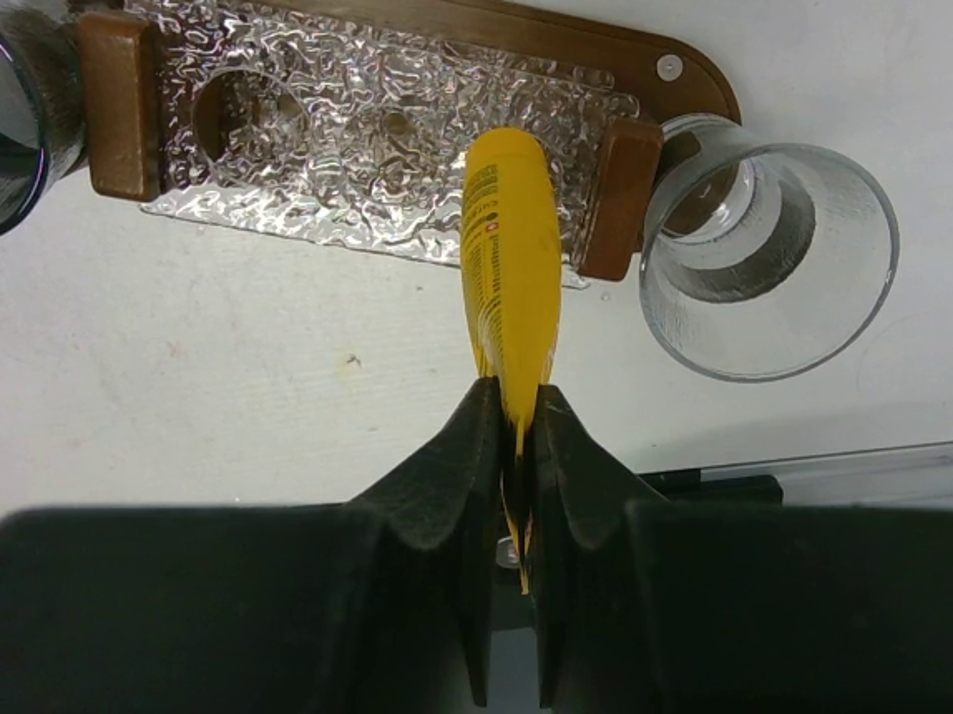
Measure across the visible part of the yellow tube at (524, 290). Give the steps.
Real size ≈ 2.7 cm
Edges: (462, 290), (560, 290)
Apparent size = 560 - 462 = 98 px
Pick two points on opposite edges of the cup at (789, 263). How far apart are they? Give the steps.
Real size ≈ 8.1 cm
Edges: (644, 232), (891, 285)
Apparent size = sqrt((891 - 644)^2 + (285 - 232)^2) = 253 px
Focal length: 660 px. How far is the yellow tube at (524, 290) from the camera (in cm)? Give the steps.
Distance from the camera = focal length * real size / apparent size = 660 * 2.7 / 98 = 18.2 cm
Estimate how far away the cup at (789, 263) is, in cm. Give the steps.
Distance from the camera = focal length * real size / apparent size = 660 * 8.1 / 253 = 21.1 cm
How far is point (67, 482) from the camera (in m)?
0.412
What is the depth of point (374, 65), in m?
0.220
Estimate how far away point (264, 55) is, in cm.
21.7
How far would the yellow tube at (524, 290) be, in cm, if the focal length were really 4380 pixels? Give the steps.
Distance from the camera = focal length * real size / apparent size = 4380 * 2.7 / 98 = 120.7 cm
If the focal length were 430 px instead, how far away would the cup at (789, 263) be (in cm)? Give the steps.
Distance from the camera = focal length * real size / apparent size = 430 * 8.1 / 253 = 13.8 cm
